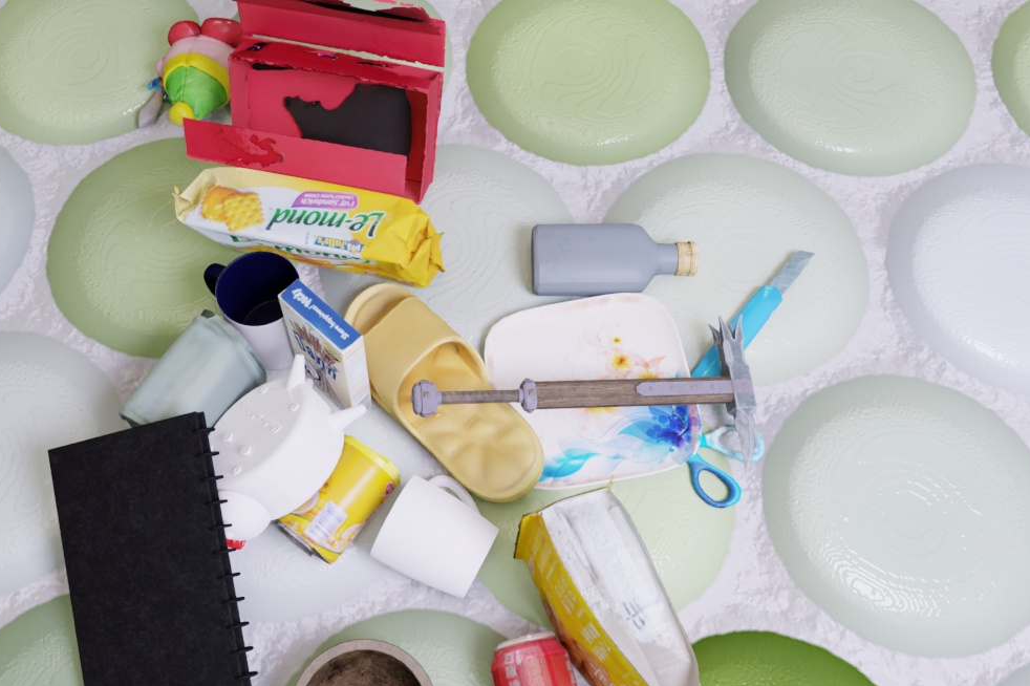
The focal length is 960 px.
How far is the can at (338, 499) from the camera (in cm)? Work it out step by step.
Opposite edges: (379, 453), (303, 547)
True size ≈ 10.8 cm
Size in the image = √((379 - 303)² + (547 - 453)²) = 121 px
Depth = focal length · true size / size in the image = 960 · 10.8 / 121 = 85.7 cm
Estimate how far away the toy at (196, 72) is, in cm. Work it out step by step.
Opposite edges: (181, 20), (181, 125)
True size ≈ 11.4 cm
Size in the image = 125 - 20 = 105 px
Depth = focal length · true size / size in the image = 960 · 11.4 / 105 = 104.2 cm
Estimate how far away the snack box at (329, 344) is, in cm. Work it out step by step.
Opposite edges: (286, 288), (368, 402)
True size ≈ 12.7 cm
Size in the image = √((368 - 286)² + (402 - 288)²) = 140 px
Depth = focal length · true size / size in the image = 960 · 12.7 / 140 = 87.1 cm
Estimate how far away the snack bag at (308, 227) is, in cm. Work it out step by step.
Opposite edges: (174, 194), (441, 251)
True size ≈ 26.0 cm
Size in the image = √((441 - 174)² + (251 - 194)²) = 273 px
Depth = focal length · true size / size in the image = 960 · 26.0 / 273 = 91.4 cm
